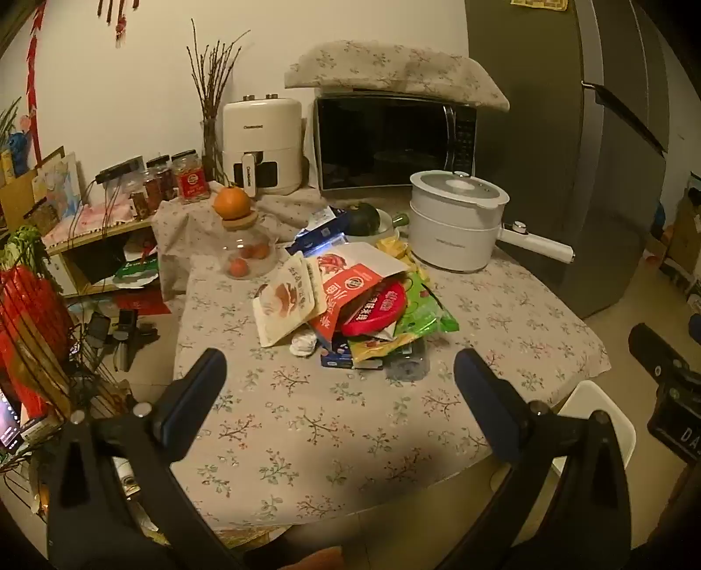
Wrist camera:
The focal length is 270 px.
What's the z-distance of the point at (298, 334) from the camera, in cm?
around 40.3 centimetres
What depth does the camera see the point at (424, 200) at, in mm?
around 522 millimetres
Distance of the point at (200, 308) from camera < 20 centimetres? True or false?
false
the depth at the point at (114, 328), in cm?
around 71.9 centimetres
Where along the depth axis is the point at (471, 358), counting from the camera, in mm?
around 100 millimetres
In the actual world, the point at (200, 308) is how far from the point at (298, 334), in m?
around 0.231 metres
